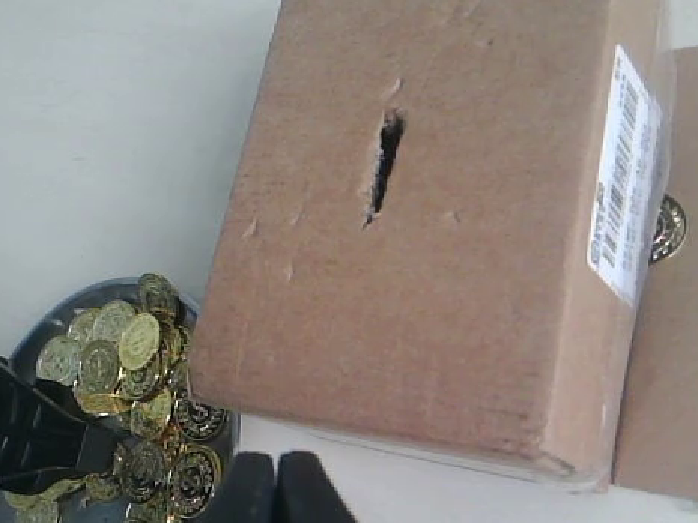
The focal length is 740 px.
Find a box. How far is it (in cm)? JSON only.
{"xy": [405, 293], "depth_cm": 24.2}
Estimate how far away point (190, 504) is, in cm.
38.3
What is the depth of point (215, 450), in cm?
38.8
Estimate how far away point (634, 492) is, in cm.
28.7
